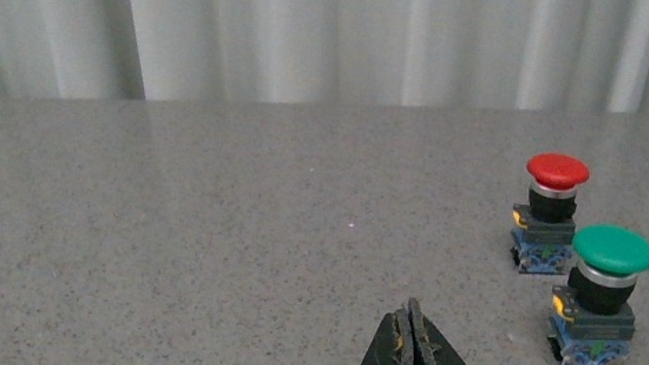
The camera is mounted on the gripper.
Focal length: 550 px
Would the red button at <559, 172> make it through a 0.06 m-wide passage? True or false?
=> True.
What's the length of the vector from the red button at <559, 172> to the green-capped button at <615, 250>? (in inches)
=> About 3.5 in.
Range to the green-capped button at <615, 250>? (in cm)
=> About 26.6 cm.
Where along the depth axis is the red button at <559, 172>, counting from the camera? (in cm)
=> About 34.3 cm.
